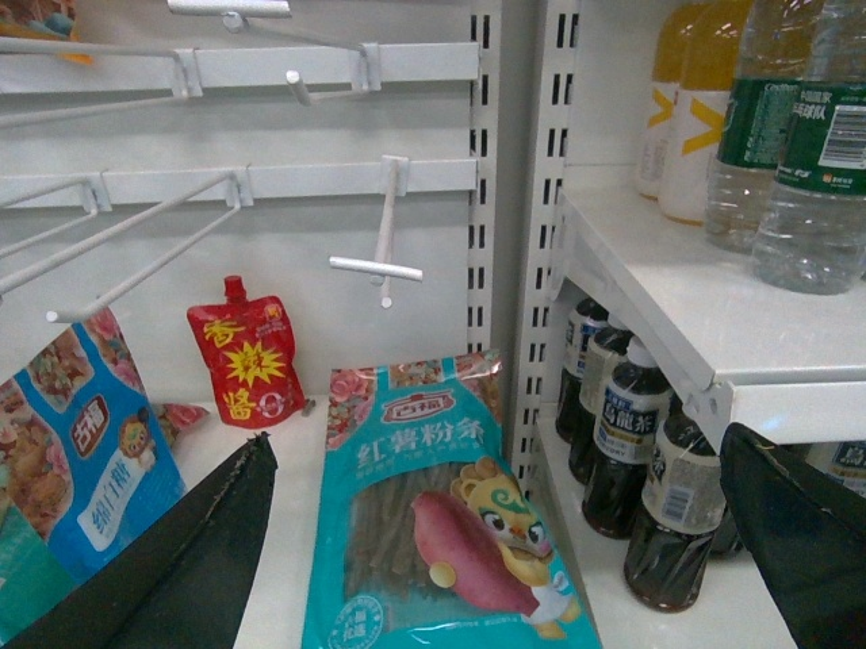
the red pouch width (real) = 3.7 in
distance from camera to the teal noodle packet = 16.4 in
